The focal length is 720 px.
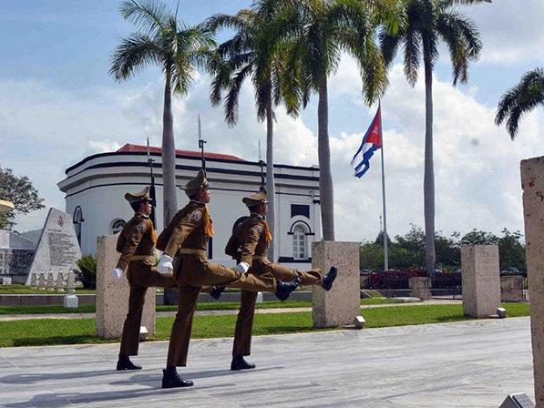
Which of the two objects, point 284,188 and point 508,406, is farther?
point 284,188

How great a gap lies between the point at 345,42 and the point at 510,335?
14.1m

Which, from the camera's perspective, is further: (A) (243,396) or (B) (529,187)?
(A) (243,396)

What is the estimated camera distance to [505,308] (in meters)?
20.4

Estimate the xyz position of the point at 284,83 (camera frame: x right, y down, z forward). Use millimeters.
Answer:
(455, -4318, 25890)

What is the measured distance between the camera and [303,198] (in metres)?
49.9

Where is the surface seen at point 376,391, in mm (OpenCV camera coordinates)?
(1016, 1816, 7038)

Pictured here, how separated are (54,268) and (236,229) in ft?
85.4

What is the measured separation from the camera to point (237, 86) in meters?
34.0

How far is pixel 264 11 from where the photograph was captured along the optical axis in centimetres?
2620

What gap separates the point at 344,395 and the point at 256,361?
9.65ft

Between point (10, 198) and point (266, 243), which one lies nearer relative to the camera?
point (266, 243)

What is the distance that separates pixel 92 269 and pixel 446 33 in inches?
767

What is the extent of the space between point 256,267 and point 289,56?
17.5m

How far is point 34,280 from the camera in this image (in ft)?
102

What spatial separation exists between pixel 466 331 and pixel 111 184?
3156cm

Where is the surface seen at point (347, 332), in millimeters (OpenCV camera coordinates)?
(1424, 2428, 13658)

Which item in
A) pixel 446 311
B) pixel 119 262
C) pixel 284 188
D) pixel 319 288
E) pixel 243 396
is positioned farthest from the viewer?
pixel 284 188

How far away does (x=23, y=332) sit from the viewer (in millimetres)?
12716

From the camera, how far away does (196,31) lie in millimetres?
23906

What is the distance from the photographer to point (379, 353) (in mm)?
10362

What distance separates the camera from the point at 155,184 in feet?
140

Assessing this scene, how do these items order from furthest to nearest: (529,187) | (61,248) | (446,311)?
(61,248), (446,311), (529,187)
